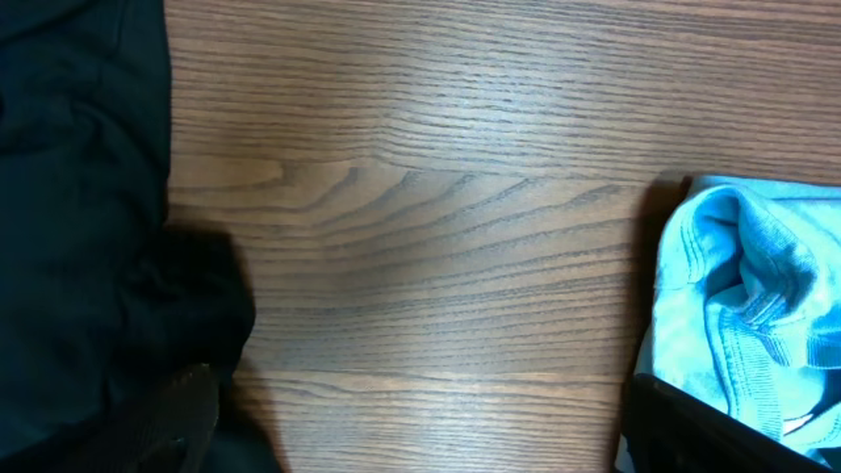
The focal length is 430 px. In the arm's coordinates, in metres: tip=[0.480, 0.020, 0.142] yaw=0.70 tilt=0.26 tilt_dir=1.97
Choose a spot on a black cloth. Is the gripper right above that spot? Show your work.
Black cloth: at (79, 197)
Going straight down, the gripper lands at: (400, 243)
Offset right in the image ≈ -0.152 m
Offset up in the image ≈ 0.029 m
Image right, in the arm's axes = (cos(yaw), sin(yaw)) = (cos(0.70), sin(0.70)) = (0.765, 0.644)
Image up, in the arm's axes = (-sin(yaw), cos(yaw)) = (-0.644, 0.765)
Move = offset right × image right + offset up × image up = -0.152 × (0.765, 0.644) + 0.029 × (-0.644, 0.765) = (-0.135, -0.076) m
Target = tip + move = (0.480, 0.020) + (-0.135, -0.076) = (0.345, -0.056) m
Distance to move = √((-0.135)² + (-0.076)²) = 0.155 m
Lined up (within 0.02 m)? 0.155 ≥ 0.02, so no
